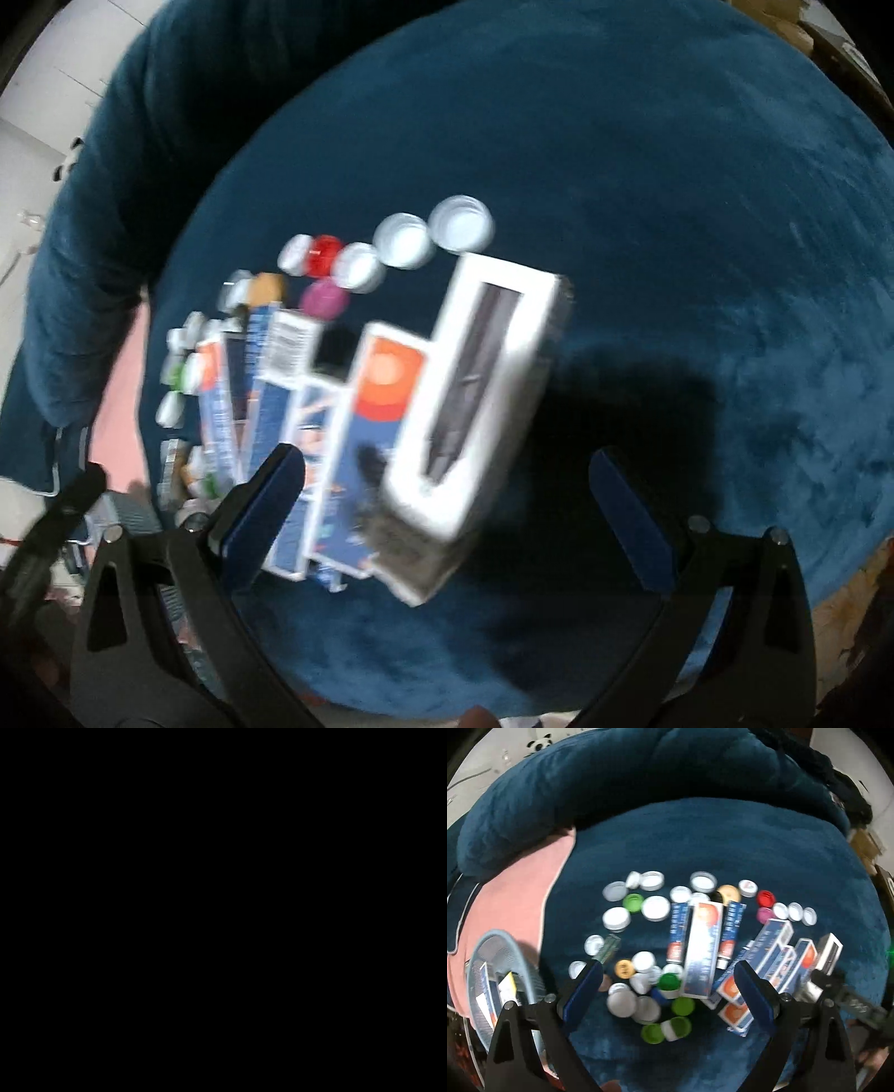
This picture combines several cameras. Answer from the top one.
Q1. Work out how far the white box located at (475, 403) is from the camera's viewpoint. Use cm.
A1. 12.0 cm

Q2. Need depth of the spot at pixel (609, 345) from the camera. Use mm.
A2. 144 mm

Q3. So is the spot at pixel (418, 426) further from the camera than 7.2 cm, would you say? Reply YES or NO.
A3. YES

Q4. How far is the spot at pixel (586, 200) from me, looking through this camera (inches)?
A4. 6.4 in

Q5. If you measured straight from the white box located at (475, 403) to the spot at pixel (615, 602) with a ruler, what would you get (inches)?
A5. 4.7 in

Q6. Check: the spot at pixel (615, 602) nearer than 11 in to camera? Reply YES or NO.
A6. YES

